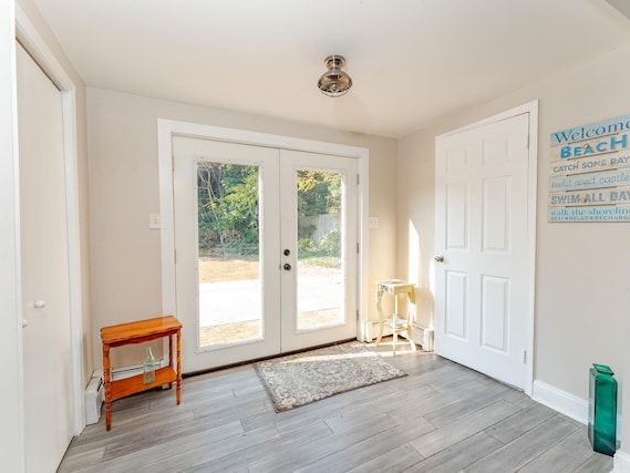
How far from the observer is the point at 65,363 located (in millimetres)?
1682

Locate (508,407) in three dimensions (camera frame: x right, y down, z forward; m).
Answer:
(1.36, 1.20, 2.00)

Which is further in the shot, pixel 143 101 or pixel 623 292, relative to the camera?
pixel 143 101

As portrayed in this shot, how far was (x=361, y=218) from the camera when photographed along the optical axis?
3124 mm

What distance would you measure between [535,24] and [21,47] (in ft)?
8.04

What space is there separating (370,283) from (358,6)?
2.50 m

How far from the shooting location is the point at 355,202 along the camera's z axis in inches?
123

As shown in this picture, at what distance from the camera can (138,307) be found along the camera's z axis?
224 centimetres

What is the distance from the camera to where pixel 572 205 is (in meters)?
1.87

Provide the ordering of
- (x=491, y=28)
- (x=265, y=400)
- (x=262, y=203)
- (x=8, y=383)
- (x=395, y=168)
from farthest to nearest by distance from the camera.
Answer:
(x=395, y=168) → (x=262, y=203) → (x=265, y=400) → (x=491, y=28) → (x=8, y=383)

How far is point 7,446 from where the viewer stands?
94 cm

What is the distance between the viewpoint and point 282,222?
109 inches

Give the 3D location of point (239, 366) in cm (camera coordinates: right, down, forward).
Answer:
(-69, 119, 263)

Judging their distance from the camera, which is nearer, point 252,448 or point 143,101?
point 252,448

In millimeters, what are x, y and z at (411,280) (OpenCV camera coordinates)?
(1071, 492, 3168)

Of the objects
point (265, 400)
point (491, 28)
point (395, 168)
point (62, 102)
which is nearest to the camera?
point (491, 28)

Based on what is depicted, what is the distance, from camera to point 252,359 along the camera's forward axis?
270 cm

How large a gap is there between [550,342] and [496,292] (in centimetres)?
47

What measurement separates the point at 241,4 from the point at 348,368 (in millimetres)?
2633

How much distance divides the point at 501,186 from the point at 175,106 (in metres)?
2.69

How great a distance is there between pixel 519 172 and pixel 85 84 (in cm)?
322

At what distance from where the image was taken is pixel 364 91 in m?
2.17
